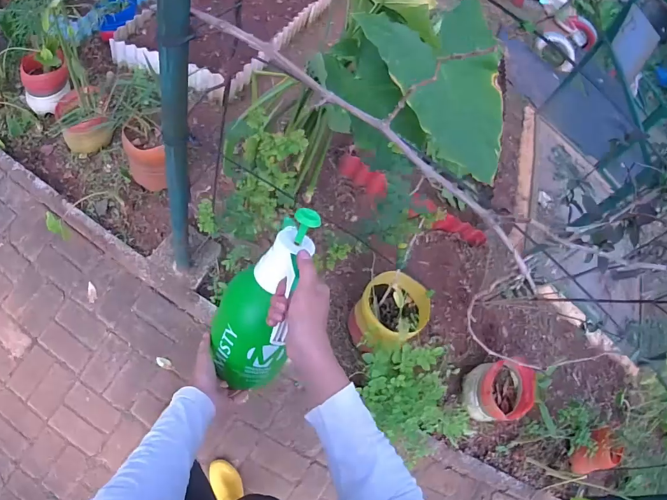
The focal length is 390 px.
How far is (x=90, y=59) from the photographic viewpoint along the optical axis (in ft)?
5.51

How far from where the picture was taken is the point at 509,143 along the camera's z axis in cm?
230.2

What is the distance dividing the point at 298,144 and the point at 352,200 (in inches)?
41.72

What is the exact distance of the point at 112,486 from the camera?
0.30 meters

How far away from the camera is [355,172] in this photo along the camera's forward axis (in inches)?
69.93

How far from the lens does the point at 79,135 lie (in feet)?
4.38

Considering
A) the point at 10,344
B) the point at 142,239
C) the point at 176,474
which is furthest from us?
the point at 142,239

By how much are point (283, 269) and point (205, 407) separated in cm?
20.5

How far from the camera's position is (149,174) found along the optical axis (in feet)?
4.82

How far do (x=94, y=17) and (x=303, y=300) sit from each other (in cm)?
218.0

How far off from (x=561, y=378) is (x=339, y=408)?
6.203ft

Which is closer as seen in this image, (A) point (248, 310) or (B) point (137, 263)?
(A) point (248, 310)

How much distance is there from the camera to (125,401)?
3.505ft

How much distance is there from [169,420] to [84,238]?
110.4 cm

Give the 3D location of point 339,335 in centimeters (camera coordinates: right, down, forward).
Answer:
(2.8, 33.1, 151.0)

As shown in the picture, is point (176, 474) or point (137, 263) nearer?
point (176, 474)

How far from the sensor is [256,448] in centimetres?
119.3

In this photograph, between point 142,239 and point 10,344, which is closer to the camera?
point 10,344

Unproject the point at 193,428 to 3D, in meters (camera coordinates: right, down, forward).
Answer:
(-0.161, 0.218, 0.416)

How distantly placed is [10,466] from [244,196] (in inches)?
46.49

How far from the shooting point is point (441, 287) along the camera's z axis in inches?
65.24

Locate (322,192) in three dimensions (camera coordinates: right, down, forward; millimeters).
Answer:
(-47, -256, 1733)

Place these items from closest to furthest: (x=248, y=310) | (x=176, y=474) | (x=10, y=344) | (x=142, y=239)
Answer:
1. (x=176, y=474)
2. (x=248, y=310)
3. (x=10, y=344)
4. (x=142, y=239)
